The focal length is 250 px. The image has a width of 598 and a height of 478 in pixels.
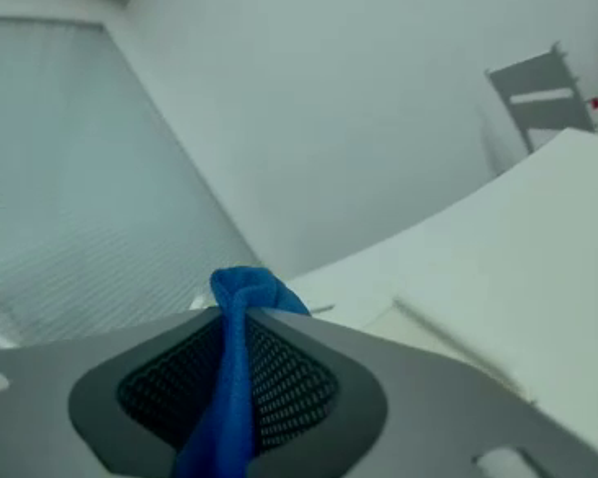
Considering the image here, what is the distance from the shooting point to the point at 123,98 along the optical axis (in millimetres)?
864

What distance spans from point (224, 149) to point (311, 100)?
485mm

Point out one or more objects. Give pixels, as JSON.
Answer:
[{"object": "cloth", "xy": [227, 416]}]

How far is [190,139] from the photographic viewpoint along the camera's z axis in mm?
1116

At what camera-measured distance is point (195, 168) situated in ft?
3.65

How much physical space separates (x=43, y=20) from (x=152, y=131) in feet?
3.09

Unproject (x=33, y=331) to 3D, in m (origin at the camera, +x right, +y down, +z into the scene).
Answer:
(-0.656, 0.291, 0.412)

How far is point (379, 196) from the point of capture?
107.9cm

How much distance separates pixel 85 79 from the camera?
27.80 inches

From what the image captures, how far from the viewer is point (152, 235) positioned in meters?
0.82

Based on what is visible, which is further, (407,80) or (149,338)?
(407,80)

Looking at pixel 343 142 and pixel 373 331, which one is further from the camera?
pixel 343 142

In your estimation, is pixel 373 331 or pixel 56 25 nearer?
pixel 373 331

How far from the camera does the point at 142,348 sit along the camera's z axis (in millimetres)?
67

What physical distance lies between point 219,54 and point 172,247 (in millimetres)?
981

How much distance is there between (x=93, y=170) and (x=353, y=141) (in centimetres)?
106.0

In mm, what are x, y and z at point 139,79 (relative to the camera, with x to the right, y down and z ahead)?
(-847, -863, 974)

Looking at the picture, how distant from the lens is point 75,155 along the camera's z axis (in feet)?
2.06
